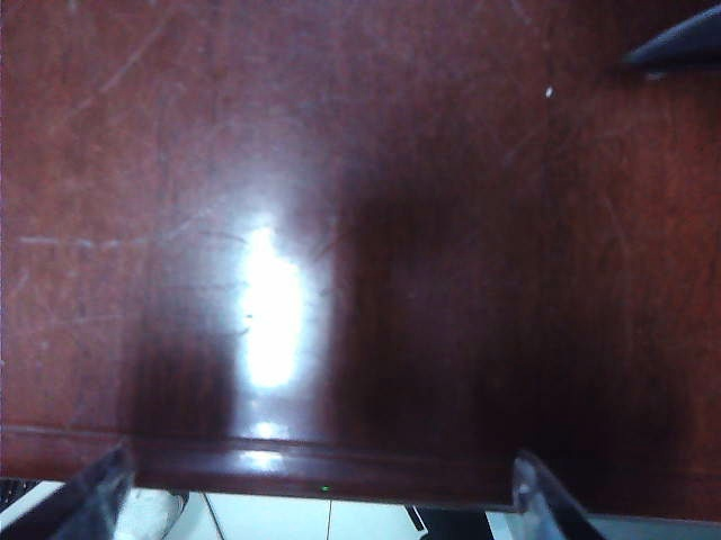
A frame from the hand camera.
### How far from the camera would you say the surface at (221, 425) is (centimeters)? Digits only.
14.3

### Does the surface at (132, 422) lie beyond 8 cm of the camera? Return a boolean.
true

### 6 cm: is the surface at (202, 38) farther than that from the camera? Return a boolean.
true

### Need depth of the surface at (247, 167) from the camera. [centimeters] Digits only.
13.9

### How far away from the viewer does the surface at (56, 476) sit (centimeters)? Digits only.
14.3

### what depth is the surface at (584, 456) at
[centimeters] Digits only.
14.5

